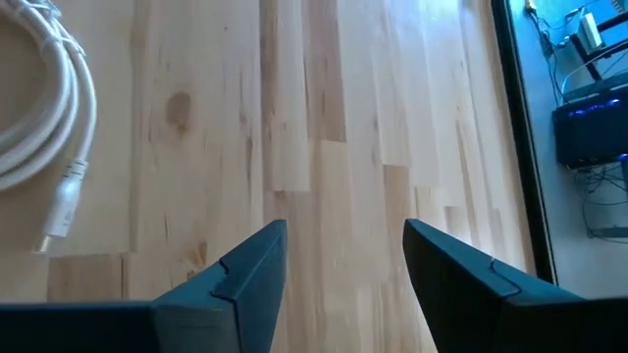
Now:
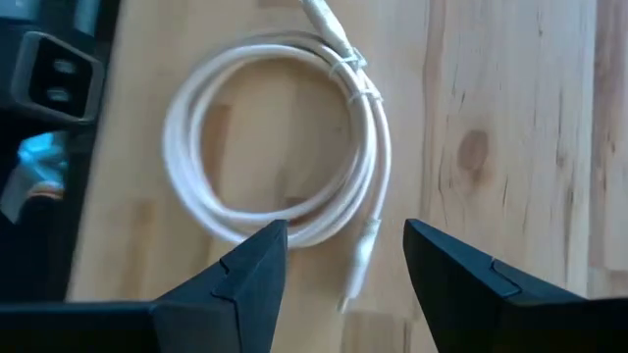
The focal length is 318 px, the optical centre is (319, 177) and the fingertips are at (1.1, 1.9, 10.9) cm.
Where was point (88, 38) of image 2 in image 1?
out of view
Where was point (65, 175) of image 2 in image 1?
out of view
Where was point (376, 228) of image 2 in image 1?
[83, 170]
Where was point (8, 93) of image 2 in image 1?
out of view
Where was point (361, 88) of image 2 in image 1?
[55, 35]
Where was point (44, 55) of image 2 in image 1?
out of view
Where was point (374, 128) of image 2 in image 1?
[74, 76]
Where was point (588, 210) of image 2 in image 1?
[261, 152]
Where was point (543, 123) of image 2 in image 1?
[230, 92]
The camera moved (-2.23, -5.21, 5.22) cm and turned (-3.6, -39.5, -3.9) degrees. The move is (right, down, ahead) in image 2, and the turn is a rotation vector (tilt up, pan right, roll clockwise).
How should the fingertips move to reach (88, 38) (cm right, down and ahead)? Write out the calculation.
In image 1: out of view, so can't triangulate
Depth ≈ 22.1 cm
Right of the camera ≈ -16.3 cm
Down from the camera ≈ -9.8 cm
Offset = (right, down, depth) - fingertips = (-16.3, -9.8, 22.1) - (1.1, 1.9, 10.9) = (-17.4, -11.7, 11.2) cm
Between the fingers? no
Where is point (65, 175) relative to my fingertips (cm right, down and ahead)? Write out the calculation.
In image 1: out of view, so can't triangulate
Depth ≈ 21.9 cm
Right of the camera ≈ -17.8 cm
Down from the camera ≈ -0.2 cm
Offset = (right, down, depth) - fingertips = (-17.8, -0.2, 21.9) - (1.1, 1.9, 10.9) = (-18.9, -2.1, 11.0) cm
Between the fingers? no
